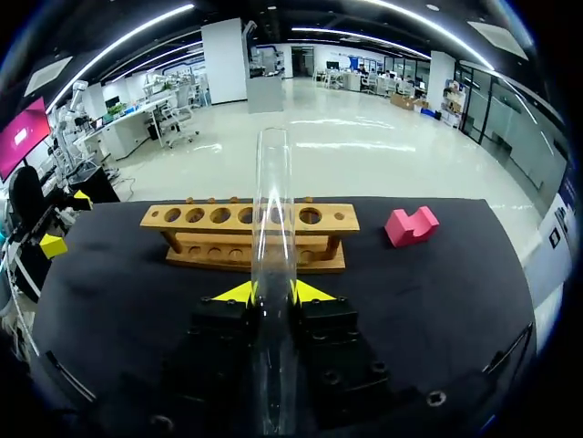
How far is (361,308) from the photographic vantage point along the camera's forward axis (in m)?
0.187

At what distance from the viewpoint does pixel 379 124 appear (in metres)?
2.891

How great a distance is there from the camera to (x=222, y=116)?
3.381m

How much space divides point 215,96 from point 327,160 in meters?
3.745

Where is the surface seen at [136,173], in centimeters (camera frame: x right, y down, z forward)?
(-191.9, -51.4, 202.1)

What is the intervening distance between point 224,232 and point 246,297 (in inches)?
3.96

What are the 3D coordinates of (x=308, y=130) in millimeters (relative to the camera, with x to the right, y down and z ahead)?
(418, -1194, 2604)

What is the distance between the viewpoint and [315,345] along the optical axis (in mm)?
60

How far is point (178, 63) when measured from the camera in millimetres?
3793

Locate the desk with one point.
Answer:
[436,301]

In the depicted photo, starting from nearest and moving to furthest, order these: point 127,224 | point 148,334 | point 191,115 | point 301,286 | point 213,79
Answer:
point 301,286 → point 148,334 → point 127,224 → point 191,115 → point 213,79

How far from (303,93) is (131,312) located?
5.351 m

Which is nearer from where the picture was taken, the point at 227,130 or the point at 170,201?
the point at 170,201

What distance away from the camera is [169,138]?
104.45 inches

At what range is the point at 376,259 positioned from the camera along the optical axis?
0.768 ft

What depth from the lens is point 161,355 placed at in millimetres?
144

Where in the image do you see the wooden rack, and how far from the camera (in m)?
(245, 216), 0.193 m

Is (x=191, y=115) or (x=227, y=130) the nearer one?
(x=191, y=115)

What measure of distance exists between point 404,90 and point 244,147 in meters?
5.910
